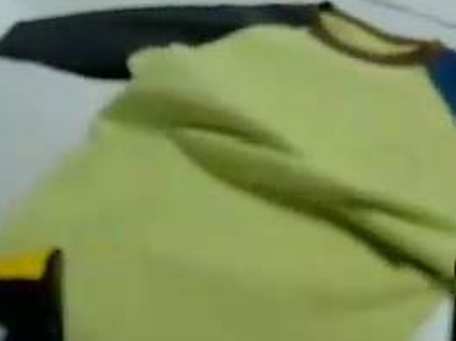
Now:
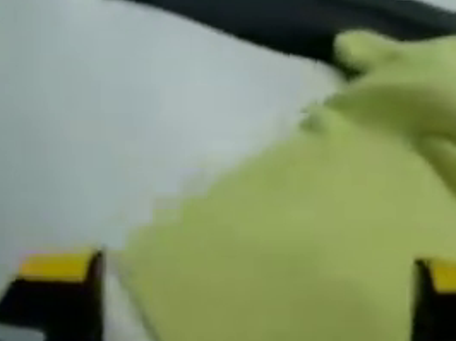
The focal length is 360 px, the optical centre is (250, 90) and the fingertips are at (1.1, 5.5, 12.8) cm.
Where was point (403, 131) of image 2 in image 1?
[157, 126]
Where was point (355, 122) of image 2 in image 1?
[120, 126]
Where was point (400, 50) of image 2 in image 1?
[168, 55]
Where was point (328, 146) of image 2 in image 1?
[103, 147]
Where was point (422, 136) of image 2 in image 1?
[172, 127]
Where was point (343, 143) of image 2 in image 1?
[113, 142]
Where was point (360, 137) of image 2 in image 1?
[124, 138]
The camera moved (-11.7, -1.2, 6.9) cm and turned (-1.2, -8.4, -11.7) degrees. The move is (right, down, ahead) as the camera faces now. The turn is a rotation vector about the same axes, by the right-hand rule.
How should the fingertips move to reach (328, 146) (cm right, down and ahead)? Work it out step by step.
Match in image 1: (103, 147)
Lens distortion: too large to triangulate
Estimated depth ≈ 18.7 cm
Right of the camera ≈ 4.2 cm
Down from the camera ≈ 3.0 cm
From the fingertips = (right, down, depth) - fingertips = (4.2, 3.0, 18.7) - (1.1, 5.5, 12.8) = (3.1, -2.5, 5.9) cm
Between the fingers? no
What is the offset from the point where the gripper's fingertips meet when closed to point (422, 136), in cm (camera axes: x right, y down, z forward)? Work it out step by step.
Match in image 1: (172, 127)
Lens distortion: too large to triangulate
Estimated depth ≈ 18.0 cm
Right of the camera ≈ 9.4 cm
Down from the camera ≈ 2.5 cm
From the fingertips = (right, down, depth) - fingertips = (9.4, 2.5, 18.0) - (1.1, 5.5, 12.8) = (8.3, -3.0, 5.2) cm
Between the fingers? no
